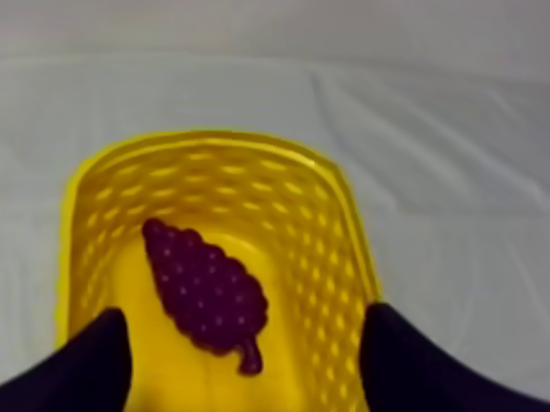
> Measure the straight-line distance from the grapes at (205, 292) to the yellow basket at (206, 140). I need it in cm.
approx. 10.1 cm
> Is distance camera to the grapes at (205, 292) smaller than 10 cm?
no
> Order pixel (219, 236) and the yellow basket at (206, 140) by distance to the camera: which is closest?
the yellow basket at (206, 140)
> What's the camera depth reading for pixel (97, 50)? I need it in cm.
approx. 48.8 cm
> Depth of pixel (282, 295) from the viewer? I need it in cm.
approx. 38.1 cm
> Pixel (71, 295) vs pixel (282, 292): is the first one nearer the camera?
yes
